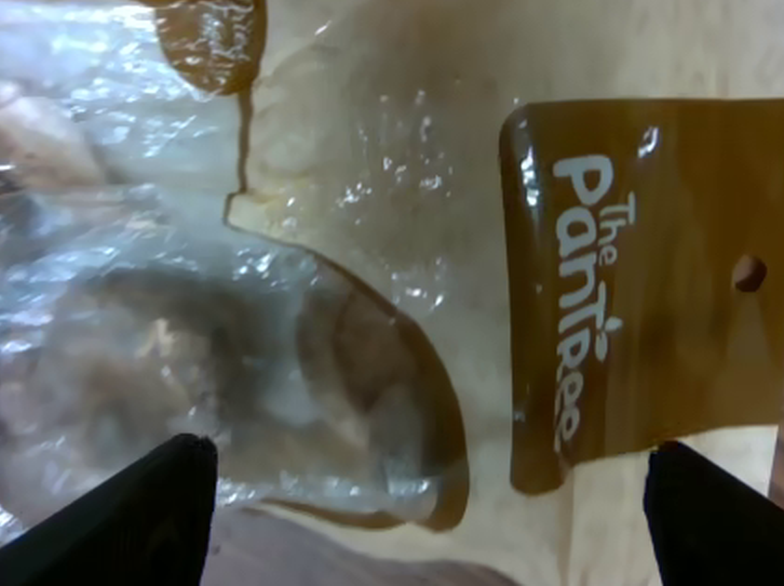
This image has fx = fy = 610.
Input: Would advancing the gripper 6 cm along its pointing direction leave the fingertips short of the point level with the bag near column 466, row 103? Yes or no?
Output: No
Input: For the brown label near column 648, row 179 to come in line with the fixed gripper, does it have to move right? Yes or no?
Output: No
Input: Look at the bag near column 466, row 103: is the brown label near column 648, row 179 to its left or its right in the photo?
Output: Right
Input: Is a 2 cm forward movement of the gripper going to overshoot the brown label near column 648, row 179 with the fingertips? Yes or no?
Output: No
